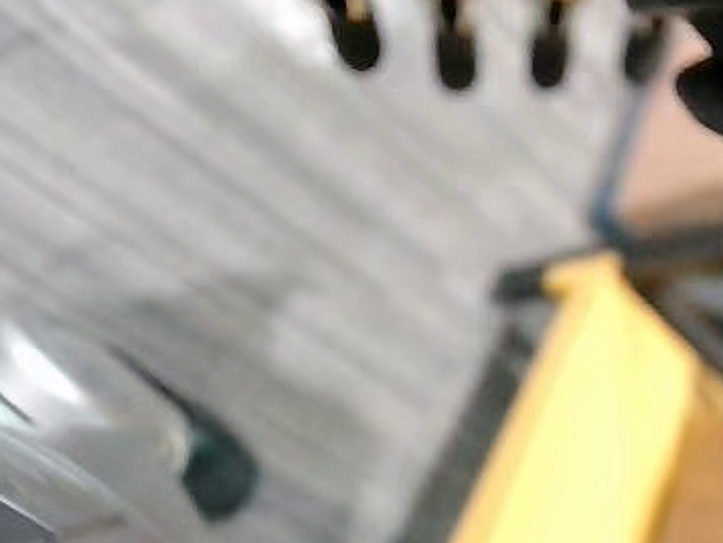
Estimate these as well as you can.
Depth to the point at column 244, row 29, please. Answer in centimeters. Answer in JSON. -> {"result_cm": 64.1}
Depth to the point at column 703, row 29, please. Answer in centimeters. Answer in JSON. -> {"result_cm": 6.0}
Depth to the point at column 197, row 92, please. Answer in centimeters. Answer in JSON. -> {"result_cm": 61.6}
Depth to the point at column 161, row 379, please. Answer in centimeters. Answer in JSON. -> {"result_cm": 57.8}
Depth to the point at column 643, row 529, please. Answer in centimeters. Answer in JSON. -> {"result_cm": 51.0}
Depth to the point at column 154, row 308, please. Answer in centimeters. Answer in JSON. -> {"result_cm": 58.2}
